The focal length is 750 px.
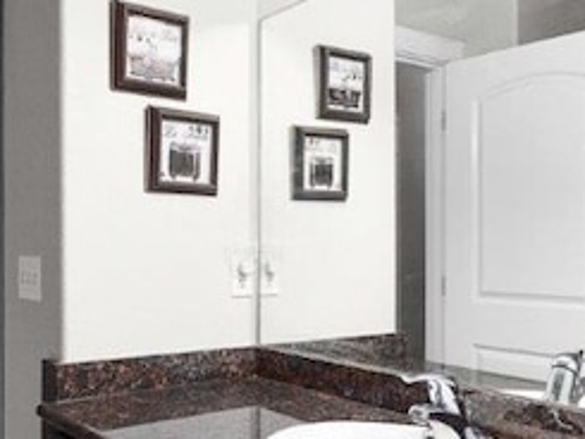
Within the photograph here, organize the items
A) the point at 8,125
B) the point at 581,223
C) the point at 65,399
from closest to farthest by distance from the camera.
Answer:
1. the point at 581,223
2. the point at 65,399
3. the point at 8,125

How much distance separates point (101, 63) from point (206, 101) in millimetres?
294

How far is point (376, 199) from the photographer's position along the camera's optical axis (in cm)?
177

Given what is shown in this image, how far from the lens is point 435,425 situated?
1256mm

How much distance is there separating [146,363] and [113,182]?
43 cm

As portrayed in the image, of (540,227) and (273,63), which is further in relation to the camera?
(273,63)

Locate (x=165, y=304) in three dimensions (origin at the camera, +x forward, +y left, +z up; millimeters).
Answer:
(1760, 308, -205)

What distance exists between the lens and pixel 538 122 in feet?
4.61

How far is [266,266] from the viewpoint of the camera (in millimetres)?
1931

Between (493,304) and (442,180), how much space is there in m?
0.27

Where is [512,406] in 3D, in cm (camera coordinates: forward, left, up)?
(135, -38, -33)

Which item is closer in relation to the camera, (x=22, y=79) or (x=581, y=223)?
(x=581, y=223)

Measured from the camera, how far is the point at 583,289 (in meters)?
1.32

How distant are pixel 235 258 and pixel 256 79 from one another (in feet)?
1.55

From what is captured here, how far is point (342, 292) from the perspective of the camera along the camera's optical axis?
1.82 metres

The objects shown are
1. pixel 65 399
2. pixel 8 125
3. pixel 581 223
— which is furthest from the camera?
pixel 8 125

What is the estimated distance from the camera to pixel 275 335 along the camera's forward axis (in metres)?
1.90

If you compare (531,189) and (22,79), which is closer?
(531,189)

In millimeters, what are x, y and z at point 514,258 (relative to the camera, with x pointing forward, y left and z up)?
(1436, -402, -76)

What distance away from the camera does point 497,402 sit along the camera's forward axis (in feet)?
4.51

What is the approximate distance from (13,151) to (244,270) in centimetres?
68

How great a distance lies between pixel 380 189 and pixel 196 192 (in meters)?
0.44

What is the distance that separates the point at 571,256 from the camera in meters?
1.34
